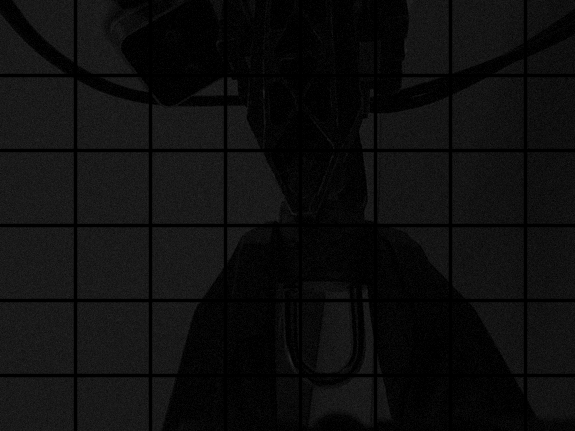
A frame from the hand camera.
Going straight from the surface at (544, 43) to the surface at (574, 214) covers eight centimetres.
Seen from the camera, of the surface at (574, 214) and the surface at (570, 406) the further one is the surface at (574, 214).
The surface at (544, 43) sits fifteen centimetres from the camera.
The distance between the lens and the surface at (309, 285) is nine centimetres.
